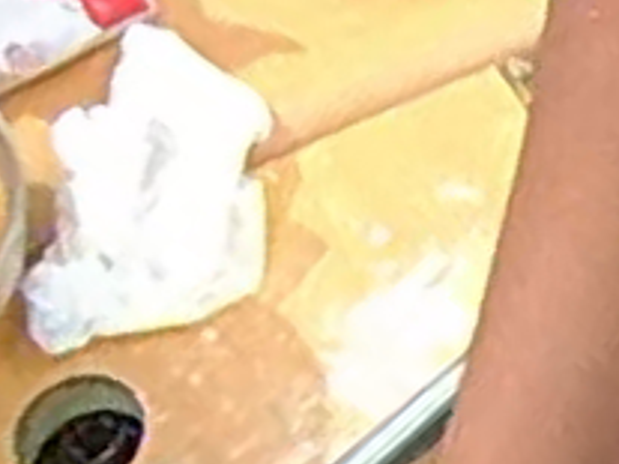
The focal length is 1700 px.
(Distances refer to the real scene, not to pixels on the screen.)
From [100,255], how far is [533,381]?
30.1cm

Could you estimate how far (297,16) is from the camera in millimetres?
769

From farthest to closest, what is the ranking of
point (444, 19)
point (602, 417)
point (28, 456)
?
point (444, 19) > point (28, 456) > point (602, 417)

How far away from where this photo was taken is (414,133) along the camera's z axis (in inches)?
28.51

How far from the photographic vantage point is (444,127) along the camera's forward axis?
2.374 feet

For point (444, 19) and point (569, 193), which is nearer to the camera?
point (569, 193)

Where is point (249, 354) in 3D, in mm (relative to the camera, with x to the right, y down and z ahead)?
(-23, 48, 672)

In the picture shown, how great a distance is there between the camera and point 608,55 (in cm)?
41.2

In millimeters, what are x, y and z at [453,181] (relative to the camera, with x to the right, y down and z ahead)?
(59, -21, 695)

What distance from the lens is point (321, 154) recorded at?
2.361ft

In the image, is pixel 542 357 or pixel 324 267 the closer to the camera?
pixel 542 357

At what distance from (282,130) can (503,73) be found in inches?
3.89

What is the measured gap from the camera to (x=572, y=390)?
1.369ft

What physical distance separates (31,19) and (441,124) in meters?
0.18

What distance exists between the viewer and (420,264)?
0.68 m

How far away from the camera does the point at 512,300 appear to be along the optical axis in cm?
43.0

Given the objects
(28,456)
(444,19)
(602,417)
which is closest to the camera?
(602,417)

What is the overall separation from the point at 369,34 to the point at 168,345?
0.585 feet

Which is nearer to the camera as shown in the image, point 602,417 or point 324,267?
point 602,417

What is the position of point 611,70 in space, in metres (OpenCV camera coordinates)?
(0.074, -0.040, 0.412)

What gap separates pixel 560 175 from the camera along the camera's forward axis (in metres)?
0.42

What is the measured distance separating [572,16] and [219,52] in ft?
1.15
